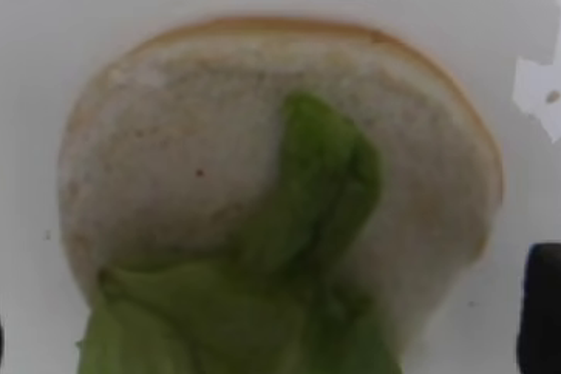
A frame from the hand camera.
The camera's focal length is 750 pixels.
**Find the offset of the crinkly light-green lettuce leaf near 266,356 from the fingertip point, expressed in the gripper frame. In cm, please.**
right 0.1 cm, down 2.1 cm and forward 1.2 cm

